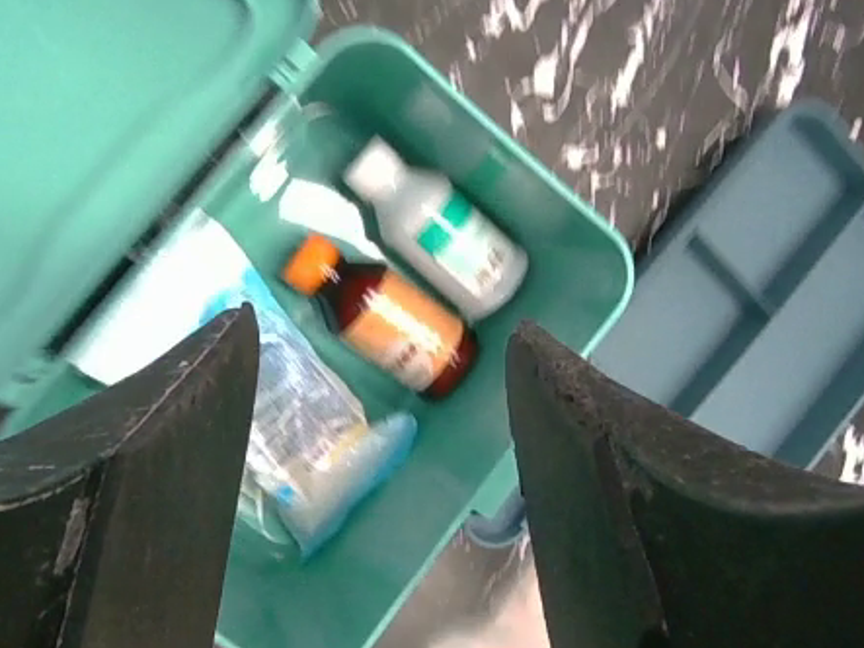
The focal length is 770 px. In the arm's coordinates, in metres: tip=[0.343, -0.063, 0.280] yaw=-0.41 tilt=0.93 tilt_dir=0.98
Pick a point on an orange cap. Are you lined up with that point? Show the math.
Orange cap: at (316, 256)
Going straight down, the gripper lands at: (273, 291)
Gap right in the image ≈ 0.017 m
Gap up in the image ≈ 0.018 m
Image right, in the arm's axes = (cos(yaw), sin(yaw)) = (cos(-0.41), sin(-0.41)) = (0.917, -0.399)
Image up, in the arm's axes = (-sin(yaw), cos(yaw)) = (0.399, 0.917)
Move = gap right × image right + gap up × image up = 0.017 × (0.917, -0.399) + 0.018 × (0.399, 0.917) = (0.023, 0.010) m
Target = tip + move = (0.343, -0.063) + (0.023, 0.010) = (0.366, -0.053) m
Length of the move = √(0.023² + 0.010²) = 0.025 m
Lined up (within 0.02 m)? 0.025 ≥ 0.02, so no
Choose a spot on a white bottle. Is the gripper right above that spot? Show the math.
White bottle: at (447, 241)
Going straight down, the gripper lands at: (273, 291)
Gap right in the image ≈ 0.080 m
Gap up in the image ≈ 0.026 m
Image right, in the arm's axes = (cos(yaw), sin(yaw)) = (cos(-0.41), sin(-0.41)) = (0.917, -0.399)
Image up, in the arm's axes = (-sin(yaw), cos(yaw)) = (0.399, 0.917)
Move = gap right × image right + gap up × image up = 0.080 × (0.917, -0.399) + 0.026 × (0.399, 0.917) = (0.084, -0.008) m
Target = tip + move = (0.343, -0.063) + (0.084, -0.008) = (0.427, -0.071) m
Length of the move = √(0.084² + (-0.008)²) = 0.084 m
Lined up (within 0.02 m)? 0.084 ≥ 0.02, so no
